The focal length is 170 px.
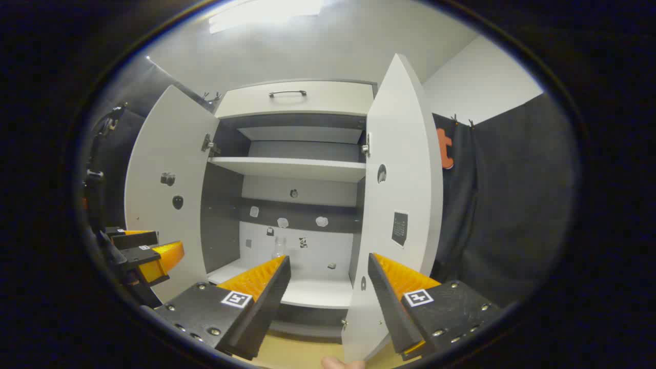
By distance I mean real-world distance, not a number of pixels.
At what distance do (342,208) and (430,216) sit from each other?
21.38 inches

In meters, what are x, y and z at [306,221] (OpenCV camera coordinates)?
(-0.090, 0.154, 0.657)

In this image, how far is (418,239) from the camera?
129 millimetres

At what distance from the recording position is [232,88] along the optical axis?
0.42 meters

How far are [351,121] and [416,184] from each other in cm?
35.9

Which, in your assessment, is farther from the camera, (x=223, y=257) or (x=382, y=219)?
(x=223, y=257)

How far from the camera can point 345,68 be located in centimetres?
134.1

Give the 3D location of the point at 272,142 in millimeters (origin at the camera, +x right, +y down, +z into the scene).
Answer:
(-248, -230, 673)

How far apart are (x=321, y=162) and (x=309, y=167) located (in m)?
0.05

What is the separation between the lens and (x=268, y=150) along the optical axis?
669mm

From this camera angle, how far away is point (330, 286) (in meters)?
0.50

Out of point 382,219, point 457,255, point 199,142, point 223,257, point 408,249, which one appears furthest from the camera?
point 457,255

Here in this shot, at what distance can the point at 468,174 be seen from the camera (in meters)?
0.69

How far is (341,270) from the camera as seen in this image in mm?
624

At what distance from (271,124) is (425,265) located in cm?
55.4

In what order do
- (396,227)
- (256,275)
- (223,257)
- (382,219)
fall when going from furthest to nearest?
1. (223,257)
2. (382,219)
3. (396,227)
4. (256,275)

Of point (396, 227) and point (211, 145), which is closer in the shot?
point (396, 227)

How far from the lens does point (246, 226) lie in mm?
653

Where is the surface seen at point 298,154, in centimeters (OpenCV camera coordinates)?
(-12.5, -16.1, 66.4)

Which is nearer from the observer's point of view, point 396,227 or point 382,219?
point 396,227

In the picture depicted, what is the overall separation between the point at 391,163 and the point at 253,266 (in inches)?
26.60

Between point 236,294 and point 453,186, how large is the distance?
3.141 ft

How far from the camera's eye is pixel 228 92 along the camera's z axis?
41.9cm
